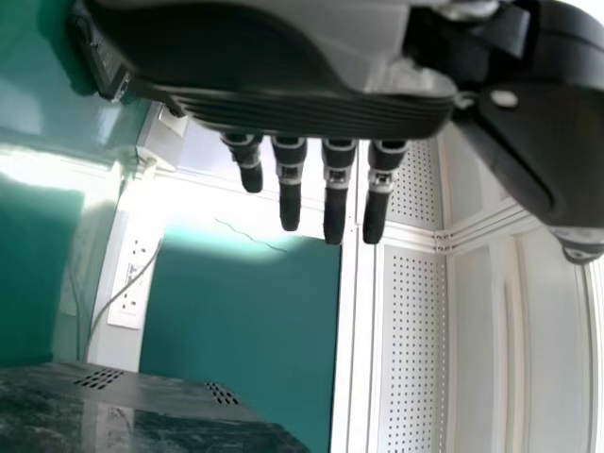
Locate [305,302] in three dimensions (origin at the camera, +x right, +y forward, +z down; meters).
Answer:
(-0.008, 0.560, 0.129)

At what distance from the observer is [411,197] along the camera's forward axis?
0.724 metres

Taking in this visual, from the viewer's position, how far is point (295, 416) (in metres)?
0.491

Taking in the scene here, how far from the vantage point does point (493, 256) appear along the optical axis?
580mm

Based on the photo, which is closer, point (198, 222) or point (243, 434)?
point (243, 434)

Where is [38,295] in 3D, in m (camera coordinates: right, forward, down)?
(-0.223, 0.259, 0.065)

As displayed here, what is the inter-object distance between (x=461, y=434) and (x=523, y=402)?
132 millimetres

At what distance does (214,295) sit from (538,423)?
497mm

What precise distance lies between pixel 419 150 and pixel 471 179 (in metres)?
0.142

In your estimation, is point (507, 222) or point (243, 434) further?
point (507, 222)

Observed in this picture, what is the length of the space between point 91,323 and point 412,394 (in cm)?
49.1

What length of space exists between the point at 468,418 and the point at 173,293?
50.1cm

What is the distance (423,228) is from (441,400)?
0.315m

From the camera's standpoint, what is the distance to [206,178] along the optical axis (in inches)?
21.39

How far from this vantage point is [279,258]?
0.564 metres

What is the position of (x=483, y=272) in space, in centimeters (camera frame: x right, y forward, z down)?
(29.4, 60.2, 9.5)

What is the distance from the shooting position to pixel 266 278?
1.786ft

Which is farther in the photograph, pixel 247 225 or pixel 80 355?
pixel 247 225

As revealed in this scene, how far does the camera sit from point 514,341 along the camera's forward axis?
496 mm

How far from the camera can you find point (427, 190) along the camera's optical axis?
750 millimetres

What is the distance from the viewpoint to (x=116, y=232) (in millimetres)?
438

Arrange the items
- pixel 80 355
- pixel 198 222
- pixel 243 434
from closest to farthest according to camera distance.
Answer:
1. pixel 243 434
2. pixel 80 355
3. pixel 198 222

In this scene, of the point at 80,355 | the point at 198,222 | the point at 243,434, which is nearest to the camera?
the point at 243,434
